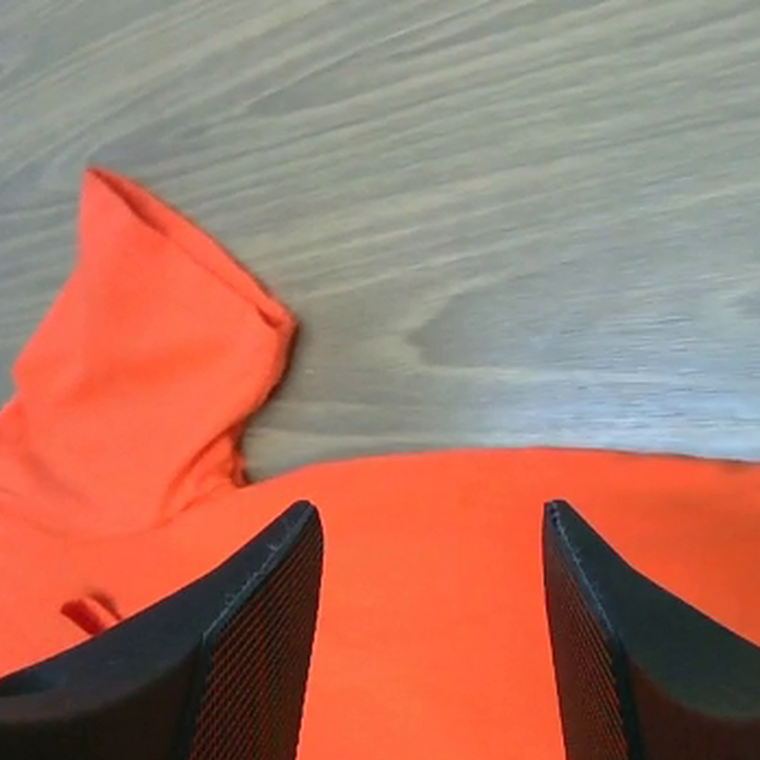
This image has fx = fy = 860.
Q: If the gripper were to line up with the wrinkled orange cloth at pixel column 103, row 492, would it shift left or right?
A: Left.
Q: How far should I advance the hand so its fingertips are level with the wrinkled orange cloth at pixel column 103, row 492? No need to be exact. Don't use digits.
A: Fourteen centimetres.
